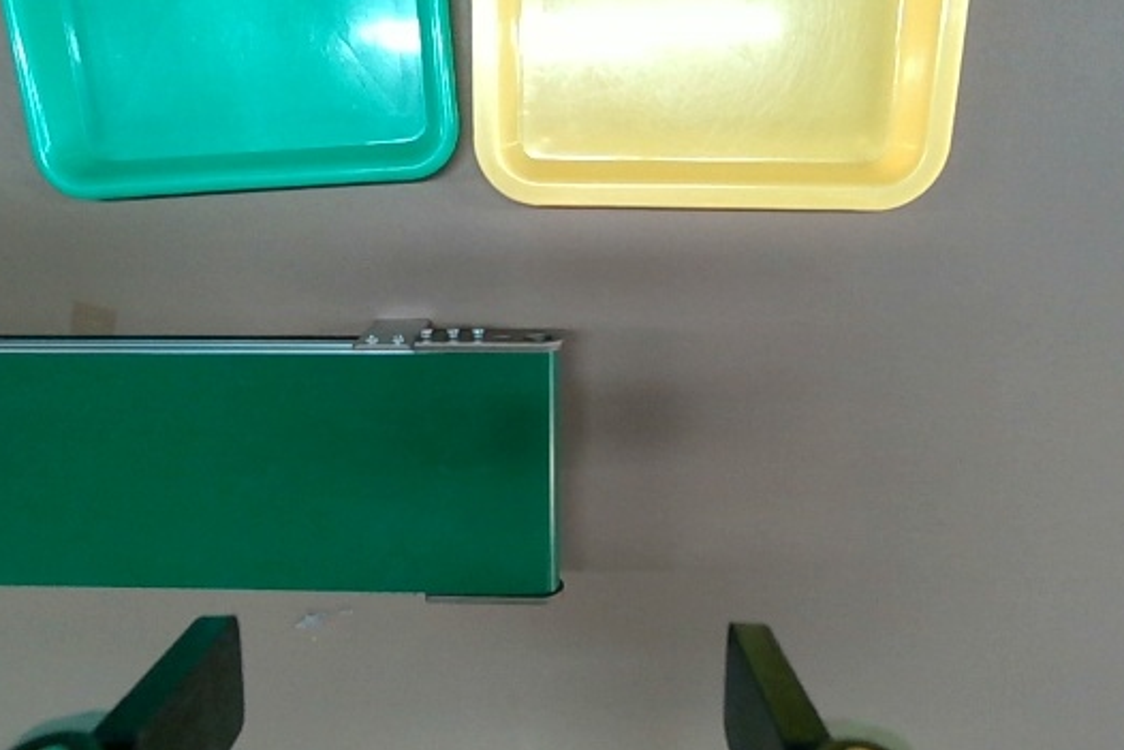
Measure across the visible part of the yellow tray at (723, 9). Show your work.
Physical span: about 26.4 cm
Opposite edges: (475, 18), (964, 18)
Span in pixels = 964 - 475 = 489 px
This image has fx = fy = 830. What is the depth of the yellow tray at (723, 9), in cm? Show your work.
Distance from the camera = focal length * physical span / span in pixels = 830 * 26.4 / 489 = 44.8 cm
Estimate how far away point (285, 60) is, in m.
0.486
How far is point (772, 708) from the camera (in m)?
0.118
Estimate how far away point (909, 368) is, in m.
0.515
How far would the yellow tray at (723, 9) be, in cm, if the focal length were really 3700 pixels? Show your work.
Distance from the camera = focal length * physical span / span in pixels = 3700 * 26.4 / 489 = 199.8 cm
